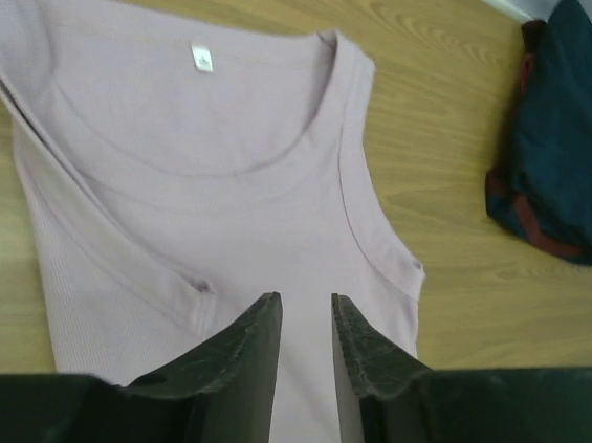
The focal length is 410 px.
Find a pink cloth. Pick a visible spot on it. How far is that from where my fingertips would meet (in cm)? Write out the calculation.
Where the fingertips would meet: at (305, 301), depth ≈ 14.9 cm
Pink cloth: at (189, 191), depth ≈ 27.3 cm
Ahead = object depth − fingertip depth = 27.3 − 14.9 = 12.4 cm
Right of the fingertips ≈ -8.3 cm
Down from the fingertips ≈ -6.0 cm
Straight-line distance = √(ahead² + right² + down²) = √(12.4² + (-8.3)² + (-6.0)²) = 16.1 cm
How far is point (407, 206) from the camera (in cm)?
37.8
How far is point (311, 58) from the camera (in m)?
0.325
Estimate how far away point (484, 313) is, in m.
0.435
